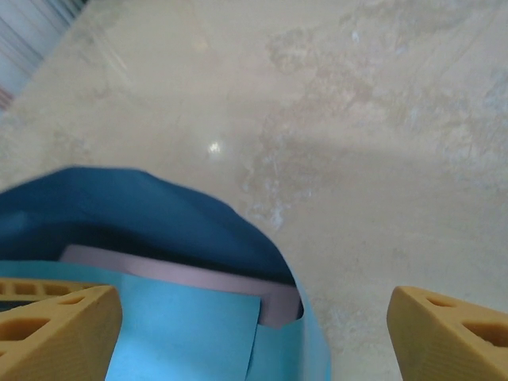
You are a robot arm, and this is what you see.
Robot, how far are your fingertips from the pale pink strip at pixel (206, 279)? A rough figure will do. Tell me briefly.

I'd put it at 0.07 meters.

